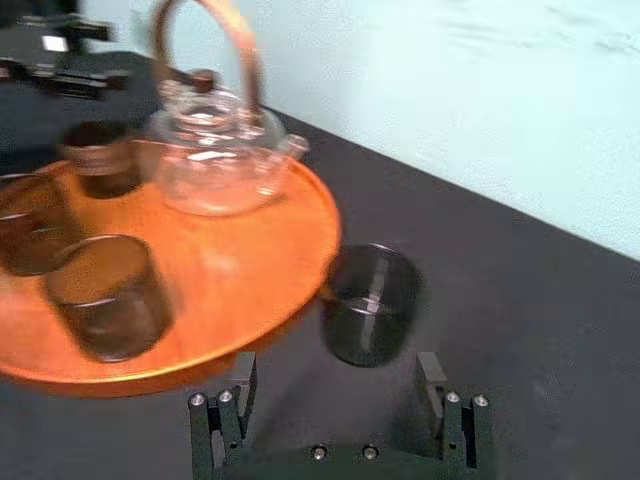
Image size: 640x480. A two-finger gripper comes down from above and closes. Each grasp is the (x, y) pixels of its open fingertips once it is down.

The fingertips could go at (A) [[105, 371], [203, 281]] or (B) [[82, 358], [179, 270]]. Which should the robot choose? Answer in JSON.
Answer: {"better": "B", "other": "slips"}

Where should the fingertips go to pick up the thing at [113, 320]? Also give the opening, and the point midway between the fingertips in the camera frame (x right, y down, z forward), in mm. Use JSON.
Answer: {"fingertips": [[40, 328], [174, 272]], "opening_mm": 87, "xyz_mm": [-142, 36, 266]}

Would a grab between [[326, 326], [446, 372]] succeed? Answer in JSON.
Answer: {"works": false, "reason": "slips"}

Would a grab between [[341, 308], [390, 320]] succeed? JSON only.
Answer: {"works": false, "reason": "too_narrow"}

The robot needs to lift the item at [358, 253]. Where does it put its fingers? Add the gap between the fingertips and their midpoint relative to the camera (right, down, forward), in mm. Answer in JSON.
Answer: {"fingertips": [[307, 293], [430, 317]], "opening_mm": 87, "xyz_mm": [32, 41, 277]}

